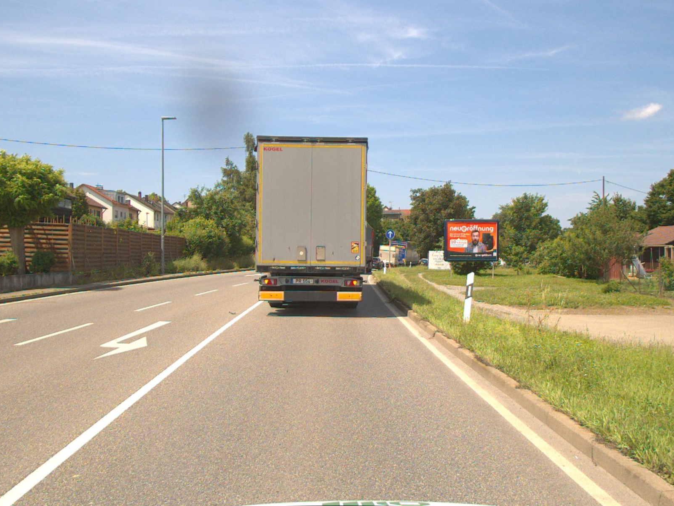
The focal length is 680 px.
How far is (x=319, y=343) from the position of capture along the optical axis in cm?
1122

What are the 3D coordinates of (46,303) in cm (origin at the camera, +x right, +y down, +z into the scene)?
(-763, 127, 1791)

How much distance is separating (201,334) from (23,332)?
3.18m

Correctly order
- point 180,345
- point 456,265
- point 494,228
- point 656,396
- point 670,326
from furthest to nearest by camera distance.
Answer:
point 456,265 → point 494,228 → point 670,326 → point 180,345 → point 656,396

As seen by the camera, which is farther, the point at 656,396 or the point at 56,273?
the point at 56,273

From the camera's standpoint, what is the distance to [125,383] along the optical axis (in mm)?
7743

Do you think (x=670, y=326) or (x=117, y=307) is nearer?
(x=117, y=307)

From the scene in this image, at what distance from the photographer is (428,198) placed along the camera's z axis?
7198 cm

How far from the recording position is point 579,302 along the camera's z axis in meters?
26.2

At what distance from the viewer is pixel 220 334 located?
12.1 metres

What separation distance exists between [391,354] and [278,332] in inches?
129

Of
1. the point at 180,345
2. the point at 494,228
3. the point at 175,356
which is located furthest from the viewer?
the point at 494,228

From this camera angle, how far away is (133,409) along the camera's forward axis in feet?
21.1

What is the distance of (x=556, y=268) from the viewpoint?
2056 inches

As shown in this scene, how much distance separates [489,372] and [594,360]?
4.83 ft

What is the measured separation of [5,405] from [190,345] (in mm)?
4312

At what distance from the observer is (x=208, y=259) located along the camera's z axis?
4608 cm

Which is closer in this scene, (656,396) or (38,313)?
(656,396)

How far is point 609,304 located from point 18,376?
21.9 meters

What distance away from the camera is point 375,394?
23.9 feet

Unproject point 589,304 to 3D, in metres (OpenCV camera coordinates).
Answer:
(9.41, 1.81, 25.28)

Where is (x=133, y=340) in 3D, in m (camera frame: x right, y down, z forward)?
(-3.35, 1.36, 11.21)

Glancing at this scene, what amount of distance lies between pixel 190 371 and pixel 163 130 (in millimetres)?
30294
